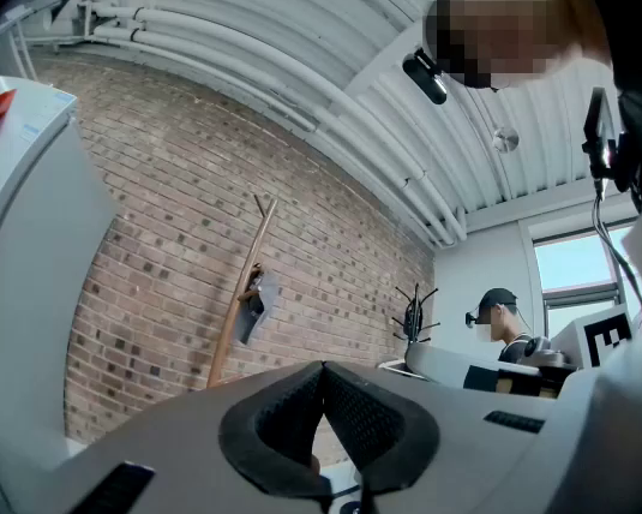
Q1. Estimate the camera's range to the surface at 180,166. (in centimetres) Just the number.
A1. 74.3

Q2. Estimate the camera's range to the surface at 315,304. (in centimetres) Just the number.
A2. 100.8

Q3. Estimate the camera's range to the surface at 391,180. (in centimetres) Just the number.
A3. 138.1

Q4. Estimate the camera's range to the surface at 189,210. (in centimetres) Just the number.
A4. 73.6

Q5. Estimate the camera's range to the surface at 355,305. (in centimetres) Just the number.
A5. 118.5

